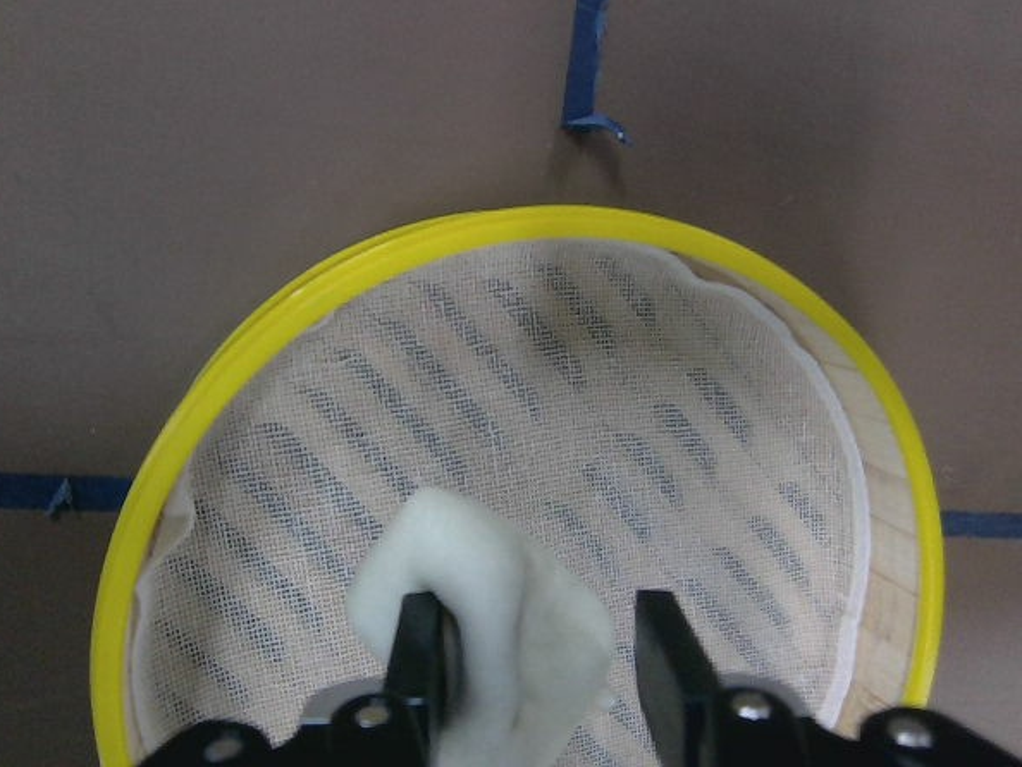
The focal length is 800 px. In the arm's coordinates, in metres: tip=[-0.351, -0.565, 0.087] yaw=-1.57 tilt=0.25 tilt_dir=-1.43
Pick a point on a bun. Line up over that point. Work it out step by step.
Bun: at (515, 602)
Going straight down, the gripper lands at: (528, 630)
Error right in the image: about -0.004 m
Error up in the image: about 0.007 m
Image right, in the arm's axes = (cos(yaw), sin(yaw)) = (cos(-1.57), sin(-1.57)) = (0.001, -1.000)
Image up, in the arm's axes = (-sin(yaw), cos(yaw)) = (1.000, 0.001)
Move = error right * image right + error up * image up = -0.004 * (0.001, -1.000) + 0.007 * (1.000, 0.001) = (0.007, 0.004) m
Goal = tip + move = (-0.351, -0.565) + (0.007, 0.004) = (-0.344, -0.561) m
Length of the move = sqrt(0.007^2 + 0.004^2) = 0.008 m
Lined up to begin with (within 0.02 m)? 0.008 < 0.02, so yes
